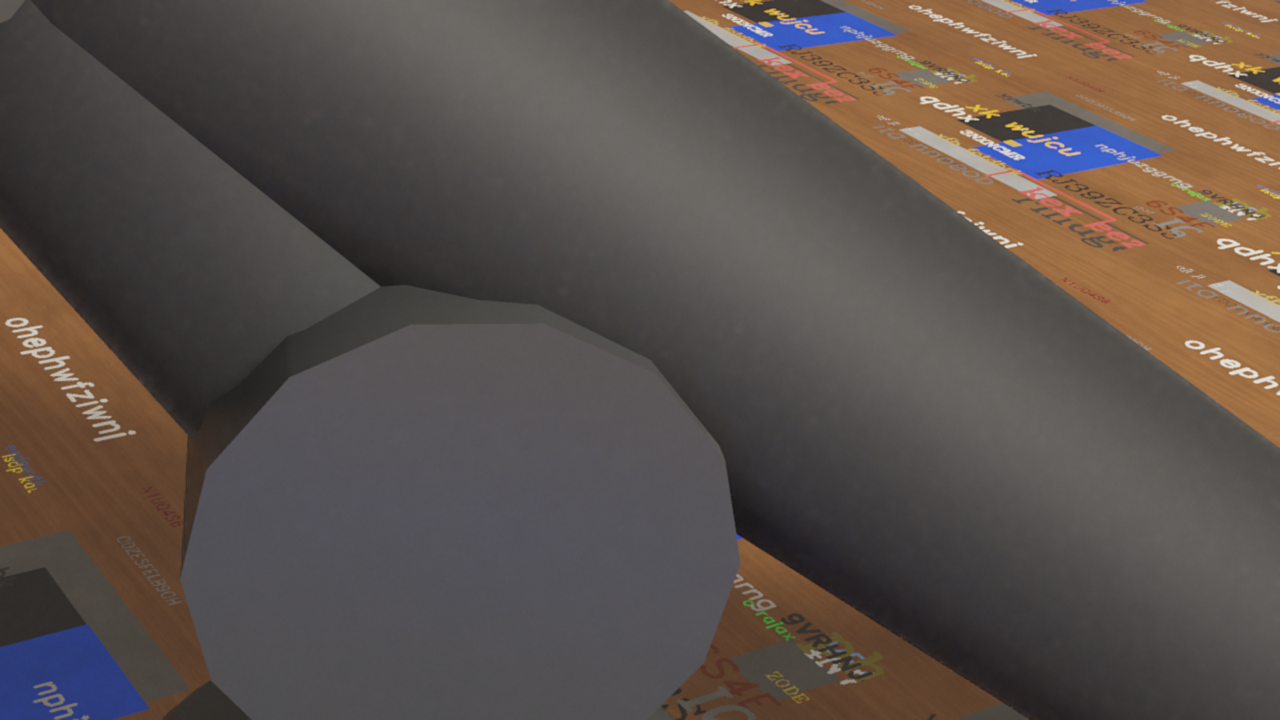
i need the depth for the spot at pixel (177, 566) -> ~63.7 cm
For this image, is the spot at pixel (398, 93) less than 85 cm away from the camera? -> yes
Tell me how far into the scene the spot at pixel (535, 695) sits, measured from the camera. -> ~42.0 cm
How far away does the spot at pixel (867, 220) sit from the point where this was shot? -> ~40.7 cm
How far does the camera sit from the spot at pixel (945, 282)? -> ~41.3 cm
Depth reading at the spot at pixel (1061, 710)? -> ~45.3 cm
